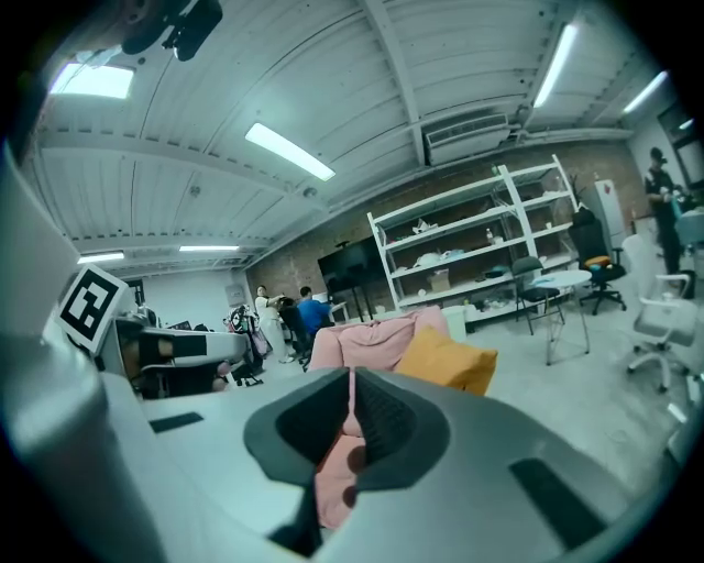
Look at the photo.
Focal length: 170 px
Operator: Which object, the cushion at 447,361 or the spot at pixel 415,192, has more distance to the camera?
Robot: the spot at pixel 415,192
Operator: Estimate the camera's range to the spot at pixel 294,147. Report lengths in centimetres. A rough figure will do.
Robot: 129 cm
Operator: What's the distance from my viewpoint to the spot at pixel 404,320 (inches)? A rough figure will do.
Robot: 29 in
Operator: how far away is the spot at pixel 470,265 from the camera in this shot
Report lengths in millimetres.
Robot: 2321 mm
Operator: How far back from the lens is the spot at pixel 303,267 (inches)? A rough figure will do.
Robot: 149 in
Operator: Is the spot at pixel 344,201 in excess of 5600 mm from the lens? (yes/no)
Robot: no
